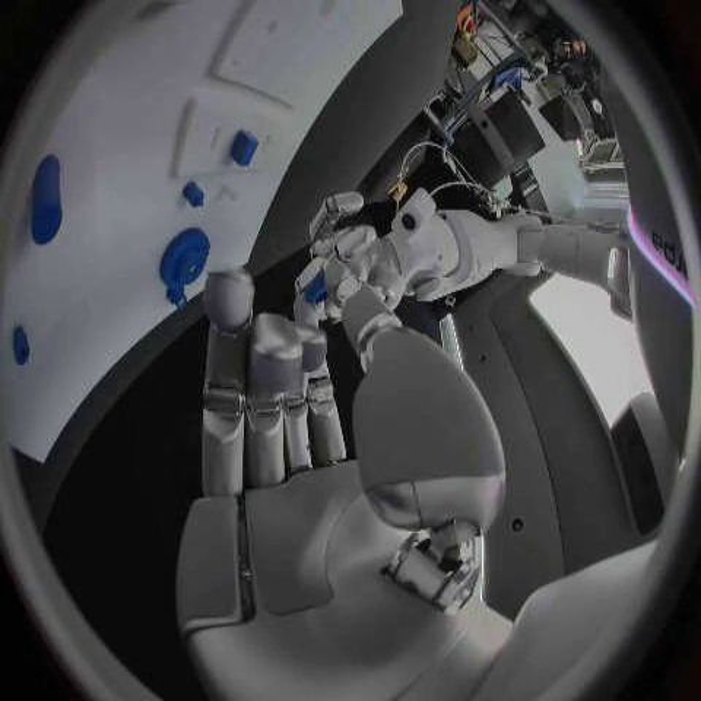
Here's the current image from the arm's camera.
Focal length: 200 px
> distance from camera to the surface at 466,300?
2.67 meters
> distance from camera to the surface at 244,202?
0.20 meters
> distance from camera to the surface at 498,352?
1.82 meters
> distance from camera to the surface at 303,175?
0.28 meters
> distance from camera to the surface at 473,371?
2.01 meters
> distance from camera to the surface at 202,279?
0.23 meters
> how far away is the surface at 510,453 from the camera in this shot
1.27 meters
